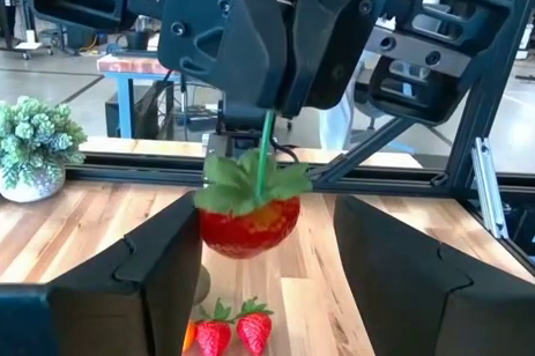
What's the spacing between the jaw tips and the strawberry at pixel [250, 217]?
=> approximately 0.4 inches
